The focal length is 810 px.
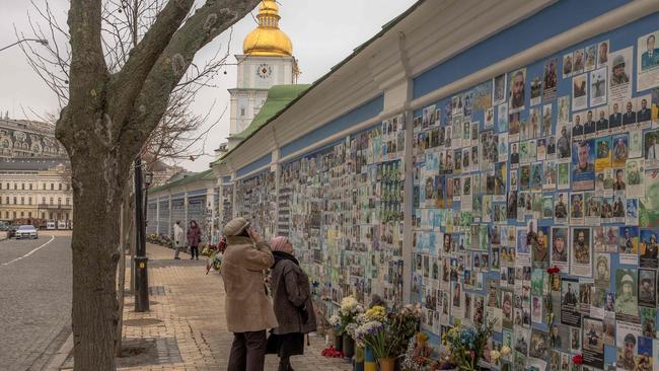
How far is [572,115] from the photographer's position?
4.68 metres

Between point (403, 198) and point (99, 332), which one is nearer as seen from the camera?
point (99, 332)

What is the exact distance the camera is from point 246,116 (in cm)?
7525

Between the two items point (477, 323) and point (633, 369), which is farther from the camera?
point (477, 323)

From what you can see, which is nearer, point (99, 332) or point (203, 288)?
point (99, 332)

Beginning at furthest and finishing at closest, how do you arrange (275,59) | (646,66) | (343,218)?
(275,59)
(343,218)
(646,66)

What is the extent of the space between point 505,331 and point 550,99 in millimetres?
1597

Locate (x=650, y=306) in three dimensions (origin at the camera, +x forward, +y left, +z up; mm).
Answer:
(3939, -1569, -592)

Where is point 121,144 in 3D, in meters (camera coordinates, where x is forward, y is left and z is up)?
(4.58, 1.18, 0.23)

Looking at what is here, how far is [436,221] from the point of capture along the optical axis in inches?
269

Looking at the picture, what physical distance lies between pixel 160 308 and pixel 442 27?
9.98 m

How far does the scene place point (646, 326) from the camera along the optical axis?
396cm

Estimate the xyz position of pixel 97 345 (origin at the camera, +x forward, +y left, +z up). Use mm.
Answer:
(4543, 1306, -900)

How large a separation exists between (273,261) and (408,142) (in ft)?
5.51

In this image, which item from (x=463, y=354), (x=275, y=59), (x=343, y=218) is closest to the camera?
(x=463, y=354)

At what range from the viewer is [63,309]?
15938 mm

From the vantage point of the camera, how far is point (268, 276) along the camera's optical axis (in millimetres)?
12828

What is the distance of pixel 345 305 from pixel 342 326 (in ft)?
1.09

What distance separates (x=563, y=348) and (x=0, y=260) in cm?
3186

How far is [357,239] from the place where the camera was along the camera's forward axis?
9414 millimetres

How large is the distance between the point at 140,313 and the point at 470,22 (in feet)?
32.4

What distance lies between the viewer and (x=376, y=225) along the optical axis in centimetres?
862

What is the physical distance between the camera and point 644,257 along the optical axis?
3979mm
